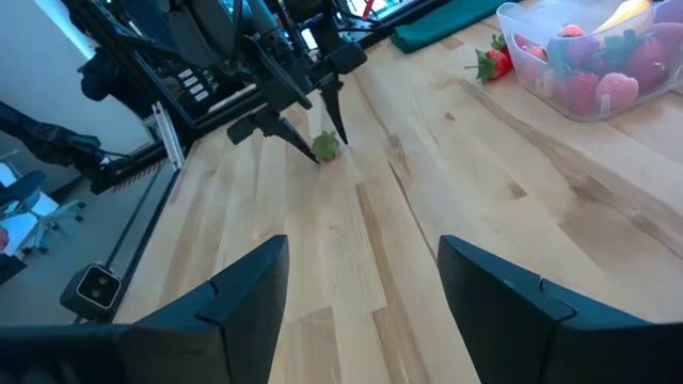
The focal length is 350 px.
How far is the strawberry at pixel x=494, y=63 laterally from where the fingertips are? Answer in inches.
right by 6.4
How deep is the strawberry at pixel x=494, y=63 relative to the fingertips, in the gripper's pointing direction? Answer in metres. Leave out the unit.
0.324
